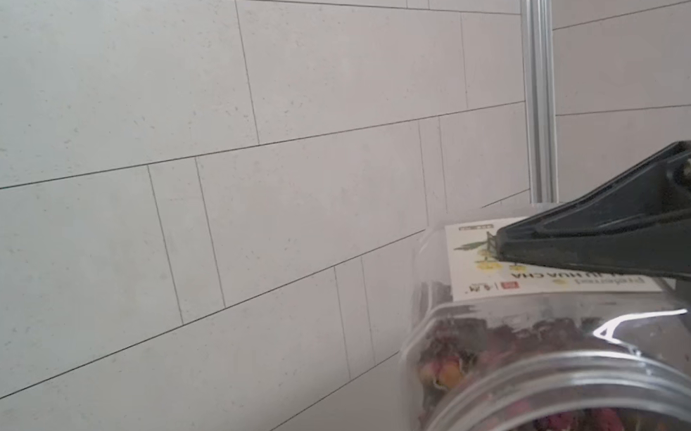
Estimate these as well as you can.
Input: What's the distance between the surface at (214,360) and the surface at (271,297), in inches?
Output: 2.7
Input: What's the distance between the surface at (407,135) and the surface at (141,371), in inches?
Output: 13.4
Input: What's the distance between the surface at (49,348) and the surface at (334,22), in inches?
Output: 13.9
